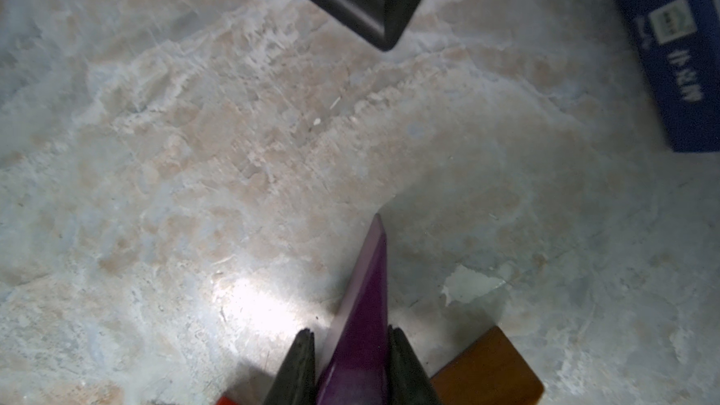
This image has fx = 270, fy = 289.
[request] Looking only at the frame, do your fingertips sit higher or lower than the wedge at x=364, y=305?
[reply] lower
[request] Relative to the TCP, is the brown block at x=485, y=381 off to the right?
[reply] yes
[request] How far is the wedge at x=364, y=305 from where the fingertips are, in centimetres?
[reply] 2.6
